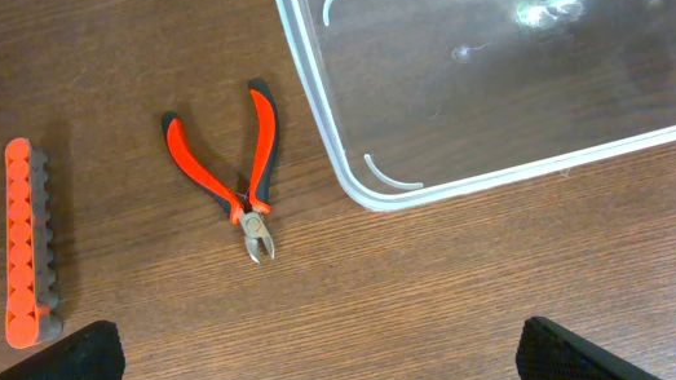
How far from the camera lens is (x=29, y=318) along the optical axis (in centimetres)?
22.2

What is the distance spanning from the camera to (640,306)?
0.231 metres

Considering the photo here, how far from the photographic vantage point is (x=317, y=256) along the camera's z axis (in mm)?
244

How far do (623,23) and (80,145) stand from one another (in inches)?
13.79

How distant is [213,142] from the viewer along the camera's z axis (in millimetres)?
261

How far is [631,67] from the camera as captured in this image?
25.7 centimetres

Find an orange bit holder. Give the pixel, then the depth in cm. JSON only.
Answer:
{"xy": [25, 244], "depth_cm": 23.0}

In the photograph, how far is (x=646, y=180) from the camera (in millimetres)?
245

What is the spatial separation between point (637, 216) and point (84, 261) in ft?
1.068

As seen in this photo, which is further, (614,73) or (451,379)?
(614,73)

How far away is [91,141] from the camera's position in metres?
0.265

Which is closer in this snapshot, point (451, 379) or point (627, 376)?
point (627, 376)

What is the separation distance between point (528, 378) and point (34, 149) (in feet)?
0.933

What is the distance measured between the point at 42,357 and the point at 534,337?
0.315 ft

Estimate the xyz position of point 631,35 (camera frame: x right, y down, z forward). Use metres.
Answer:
(0.179, -0.094, 0.262)

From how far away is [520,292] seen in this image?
0.235 meters

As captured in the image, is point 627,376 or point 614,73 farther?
point 614,73

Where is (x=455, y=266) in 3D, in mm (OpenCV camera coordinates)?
(66, 44, 240)
